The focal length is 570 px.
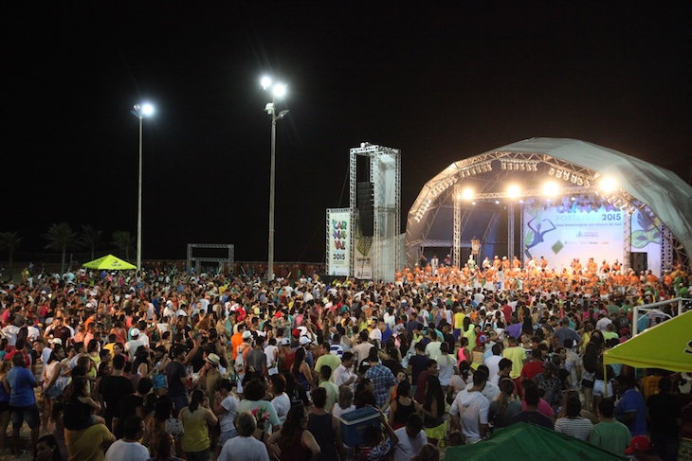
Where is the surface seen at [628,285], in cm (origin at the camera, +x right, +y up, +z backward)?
(1110, -216, -2216)

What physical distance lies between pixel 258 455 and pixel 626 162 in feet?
72.9

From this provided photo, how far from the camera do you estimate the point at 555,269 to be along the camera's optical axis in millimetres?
29062

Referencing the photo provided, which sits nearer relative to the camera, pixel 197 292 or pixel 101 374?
pixel 101 374

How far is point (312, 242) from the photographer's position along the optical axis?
1783 inches

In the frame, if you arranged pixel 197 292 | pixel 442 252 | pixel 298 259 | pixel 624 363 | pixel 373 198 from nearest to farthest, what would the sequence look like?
pixel 624 363 < pixel 197 292 < pixel 373 198 < pixel 442 252 < pixel 298 259

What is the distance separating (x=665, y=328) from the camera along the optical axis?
220 inches

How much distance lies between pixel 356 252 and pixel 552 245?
1099 cm

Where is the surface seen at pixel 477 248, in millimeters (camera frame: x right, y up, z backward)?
(7363, -1010, -31688)

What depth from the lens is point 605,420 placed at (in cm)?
506

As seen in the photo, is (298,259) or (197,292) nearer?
(197,292)

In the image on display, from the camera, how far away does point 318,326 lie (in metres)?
11.1

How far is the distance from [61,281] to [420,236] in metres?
18.0

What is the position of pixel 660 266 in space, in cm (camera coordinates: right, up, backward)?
(1417, -162, -2547)

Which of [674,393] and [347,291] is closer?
[674,393]

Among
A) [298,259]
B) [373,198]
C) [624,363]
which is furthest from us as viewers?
[298,259]

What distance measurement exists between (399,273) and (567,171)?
927 centimetres

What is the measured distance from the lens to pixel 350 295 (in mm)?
15484

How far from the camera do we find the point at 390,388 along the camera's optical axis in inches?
258

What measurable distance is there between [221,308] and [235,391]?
6629mm

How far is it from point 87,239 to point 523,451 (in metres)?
47.3

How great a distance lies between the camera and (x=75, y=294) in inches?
581

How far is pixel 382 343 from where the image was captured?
9.95 metres
